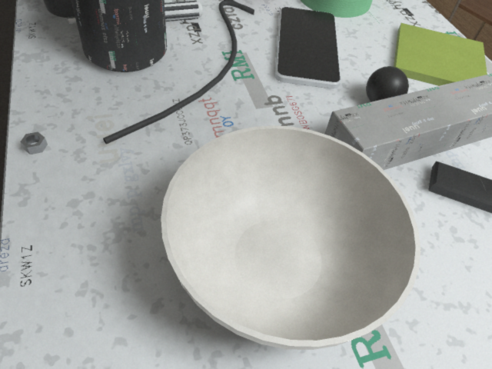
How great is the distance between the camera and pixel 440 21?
0.537m

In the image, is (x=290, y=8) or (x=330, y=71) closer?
(x=330, y=71)

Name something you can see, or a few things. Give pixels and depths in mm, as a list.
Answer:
- ball [387,84]: 383 mm

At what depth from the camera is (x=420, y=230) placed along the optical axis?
0.322m

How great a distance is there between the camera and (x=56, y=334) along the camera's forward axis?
0.809ft

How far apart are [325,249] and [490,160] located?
0.200 metres

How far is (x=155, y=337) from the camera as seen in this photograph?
0.251 m

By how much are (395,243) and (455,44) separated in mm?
336

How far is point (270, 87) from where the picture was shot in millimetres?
416

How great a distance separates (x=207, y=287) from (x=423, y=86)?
334 mm

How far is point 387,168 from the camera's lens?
0.358 meters

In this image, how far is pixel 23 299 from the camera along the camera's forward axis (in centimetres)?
25.8

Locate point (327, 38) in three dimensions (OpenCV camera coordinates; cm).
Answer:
(9.4, -16.7, 46.9)

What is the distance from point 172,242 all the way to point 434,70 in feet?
1.179

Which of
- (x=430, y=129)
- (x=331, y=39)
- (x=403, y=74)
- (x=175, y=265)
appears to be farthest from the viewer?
(x=331, y=39)

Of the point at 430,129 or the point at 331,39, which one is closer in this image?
the point at 430,129

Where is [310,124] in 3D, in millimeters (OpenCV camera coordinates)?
(61, -57, 387)

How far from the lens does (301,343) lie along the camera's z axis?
20.1 centimetres
